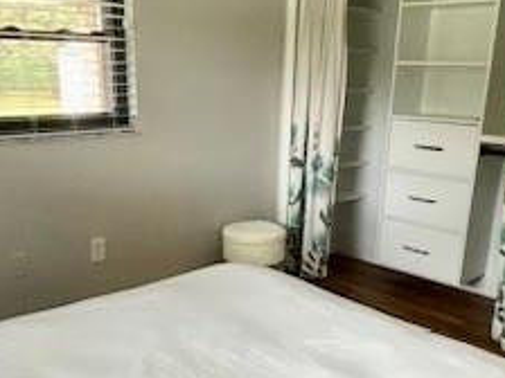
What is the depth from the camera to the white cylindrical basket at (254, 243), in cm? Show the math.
Opposite edges: (221, 243), (287, 243)
Physical size parallel to the image plane ≈ 39.0 cm
Size in the image = 287 - 221 = 66 px
Focal length ≈ 550 px
Distance from the camera = focal length · physical size / size in the image = 550 · 39.0 / 66 = 325.0 cm
